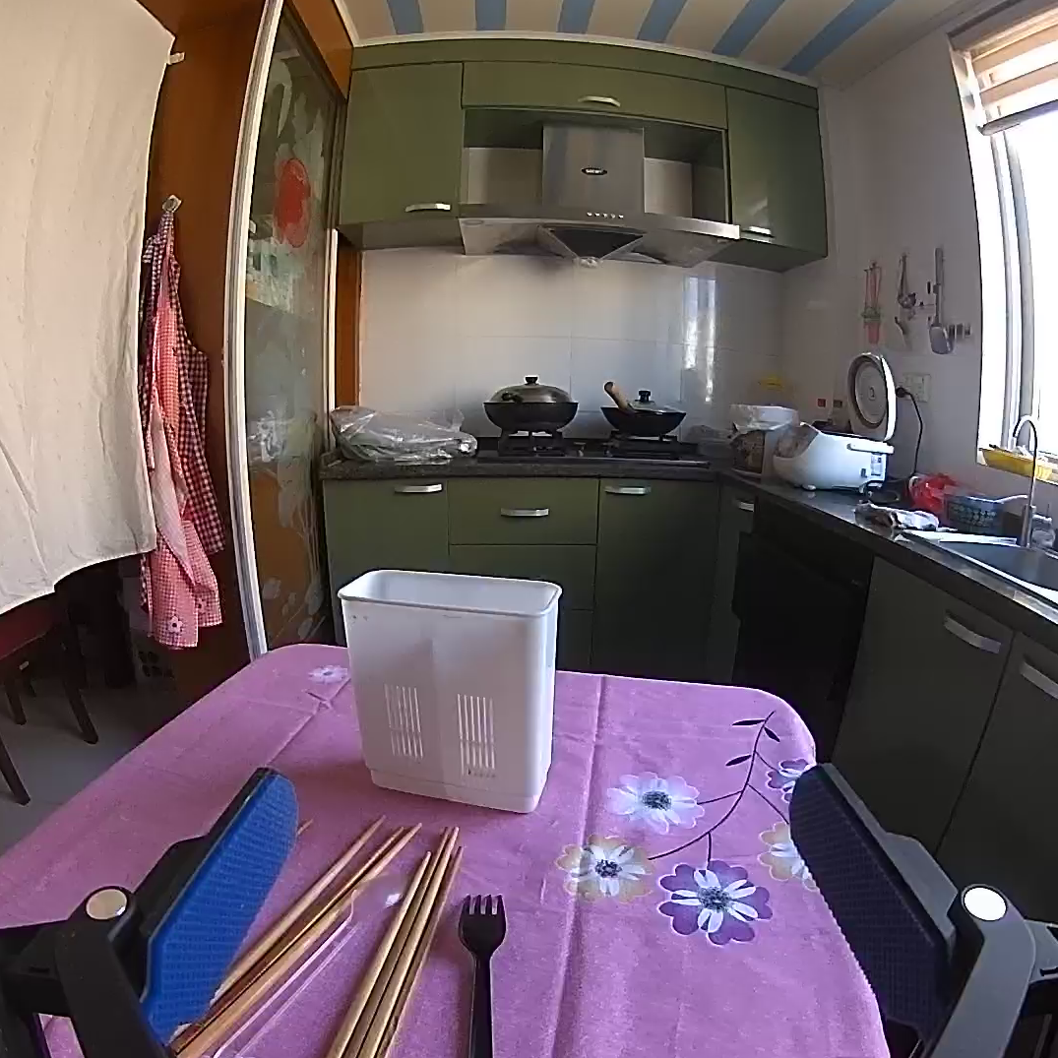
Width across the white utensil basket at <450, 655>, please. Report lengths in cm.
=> Approximately 14.1 centimeters.
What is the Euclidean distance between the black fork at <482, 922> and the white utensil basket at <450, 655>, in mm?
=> Just about 167 millimeters.
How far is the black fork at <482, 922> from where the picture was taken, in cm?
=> Looks like 31.4 centimeters.
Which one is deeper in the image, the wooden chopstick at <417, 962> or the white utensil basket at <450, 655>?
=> The more distant is the white utensil basket.
